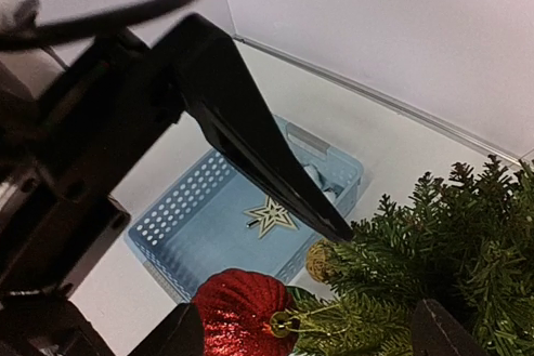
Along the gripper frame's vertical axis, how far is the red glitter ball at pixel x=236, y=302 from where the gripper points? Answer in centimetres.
Down by 5.1 centimetres.
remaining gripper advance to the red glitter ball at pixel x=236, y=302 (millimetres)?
Roughly 46 millimetres.
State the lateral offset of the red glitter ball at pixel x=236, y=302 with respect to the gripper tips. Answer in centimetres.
Left by 3.2 centimetres.
